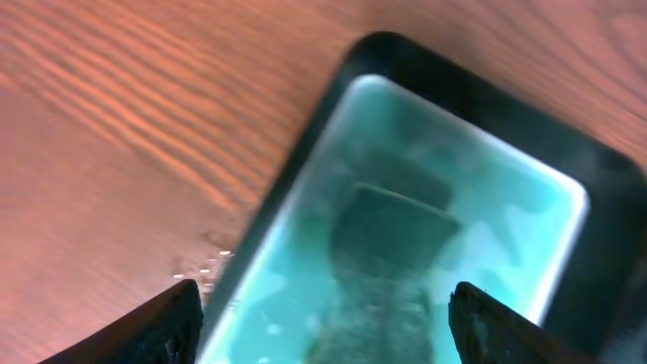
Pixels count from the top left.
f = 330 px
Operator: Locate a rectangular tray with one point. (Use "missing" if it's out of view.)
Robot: x=331, y=109
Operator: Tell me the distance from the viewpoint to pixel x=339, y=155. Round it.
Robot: 21 cm.
